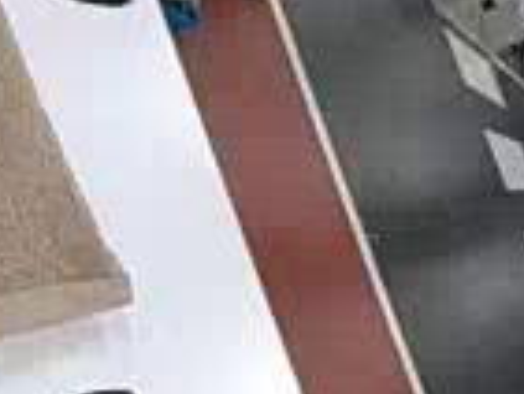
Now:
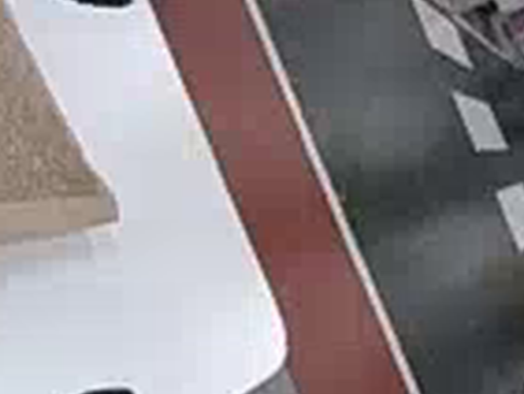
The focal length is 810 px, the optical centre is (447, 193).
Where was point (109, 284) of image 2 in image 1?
[118, 373]
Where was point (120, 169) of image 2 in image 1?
[138, 243]
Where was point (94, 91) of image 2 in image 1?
[115, 159]
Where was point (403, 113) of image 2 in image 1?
[434, 152]
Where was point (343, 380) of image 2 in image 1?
out of view
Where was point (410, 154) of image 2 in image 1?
[440, 193]
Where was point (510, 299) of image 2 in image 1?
out of view
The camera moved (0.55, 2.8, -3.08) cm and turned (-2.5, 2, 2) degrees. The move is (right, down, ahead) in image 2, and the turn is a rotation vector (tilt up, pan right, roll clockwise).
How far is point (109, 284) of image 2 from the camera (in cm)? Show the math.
Match in image 1: (118, 373)
Lens distortion: small
With the camera's turn undone = (118, 373) rotated by (2.5, -2, -2) degrees = (94, 351)
Parallax in y = 351 - 284 = 67 px
Pixels from centre = 351 - 193 = 158 px
Depth = (focal length * move down - pixels from centre * move ahead) / parallax = (810 * 2.8 - 158 * (-3.08)) / 67 = (2268 - (-486.64)) / 67 = 2754.64 / 67 = 41.1 cm
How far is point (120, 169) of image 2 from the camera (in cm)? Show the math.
Match in image 1: (138, 243)
Lens distortion: small
With the camera's turn undone = (138, 243) rotated by (2.5, -2, -2) degrees = (107, 219)
Parallax in y = 219 - 169 = 50 px
Pixels from centre = 219 - 193 = 26 px
Depth = (focal length * move down - pixels from centre * move ahead) / parallax = (810 * 2.8 - 26 * (-3.08)) / 50 = (2268 - (-80.08)) / 50 = 2348.08 / 50 = 47.0 cm
